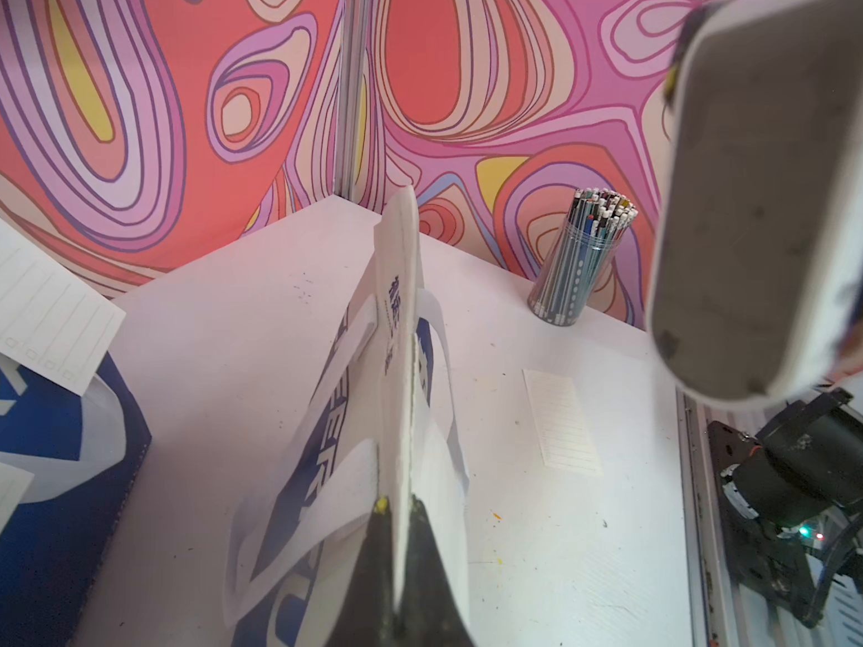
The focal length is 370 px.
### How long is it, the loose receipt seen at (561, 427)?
Around 13.0 centimeters, longest side.

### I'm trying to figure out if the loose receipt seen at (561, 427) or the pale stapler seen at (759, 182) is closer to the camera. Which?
The pale stapler.

